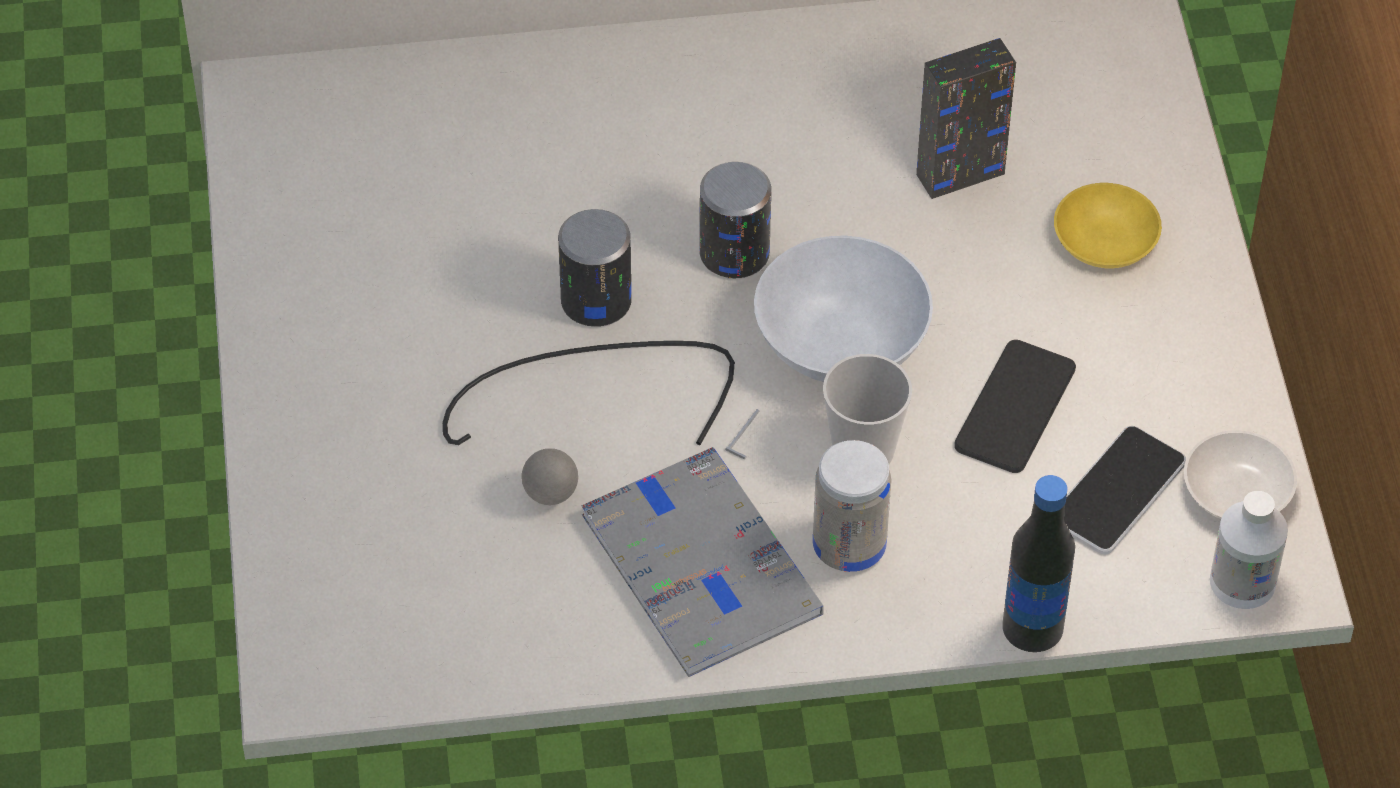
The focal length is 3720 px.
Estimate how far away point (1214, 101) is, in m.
5.158
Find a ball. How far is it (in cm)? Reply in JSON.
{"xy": [549, 476], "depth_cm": 368.7}
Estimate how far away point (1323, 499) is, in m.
4.374
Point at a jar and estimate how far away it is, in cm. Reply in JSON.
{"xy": [851, 506], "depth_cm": 359.0}
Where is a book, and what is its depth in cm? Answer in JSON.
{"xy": [701, 561], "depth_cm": 366.8}
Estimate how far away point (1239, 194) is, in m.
5.055
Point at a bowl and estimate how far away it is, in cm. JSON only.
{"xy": [1107, 225], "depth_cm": 394.8}
